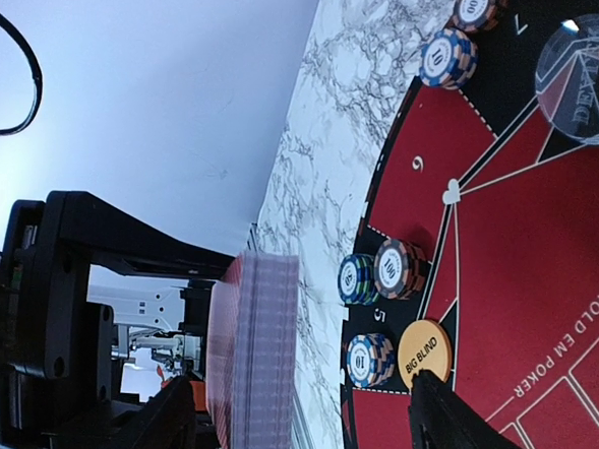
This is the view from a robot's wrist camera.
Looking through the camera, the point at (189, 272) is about 143 millimetres away.
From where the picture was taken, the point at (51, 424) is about 92 millimetres away.
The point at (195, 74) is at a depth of 552 millimetres.
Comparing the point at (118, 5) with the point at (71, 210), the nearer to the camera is the point at (71, 210).
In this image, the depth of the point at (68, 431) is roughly 91 millimetres.
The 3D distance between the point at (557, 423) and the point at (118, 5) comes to 705 millimetres.
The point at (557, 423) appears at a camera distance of 108 millimetres.
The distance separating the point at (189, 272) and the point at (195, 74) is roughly 513 millimetres.
